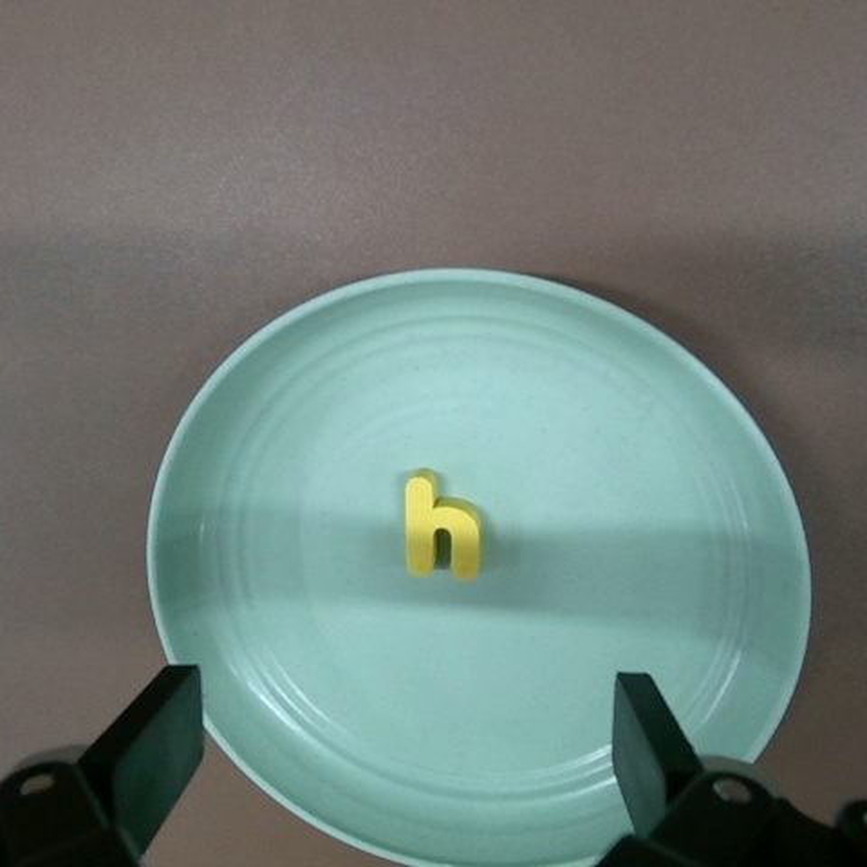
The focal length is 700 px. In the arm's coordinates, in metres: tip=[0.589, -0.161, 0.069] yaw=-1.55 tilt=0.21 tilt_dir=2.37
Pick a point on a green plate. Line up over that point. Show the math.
Green plate: pixel (288, 434)
Where the gripper would land: (454, 578)
Offset right in the image ≈ -0.053 m
Offset up in the image ≈ 0.049 m
Image right, in the arm's axes = (cos(yaw), sin(yaw)) = (cos(-1.55), sin(-1.55)) = (0.021, -1.000)
Image up, in the arm's axes = (-sin(yaw), cos(yaw)) = (1.000, 0.021)
Move = offset right * image right + offset up * image up = -0.053 * (0.021, -1.000) + 0.049 * (1.000, 0.021) = (0.048, 0.054) m
Goal = tip + move = (0.589, -0.161) + (0.048, 0.054) = (0.637, -0.107) m
Length of the move = sqrt(0.048^2 + 0.054^2) = 0.072 m
Lined up before moving (within 0.02 m)? 0.072 >= 0.02, so no
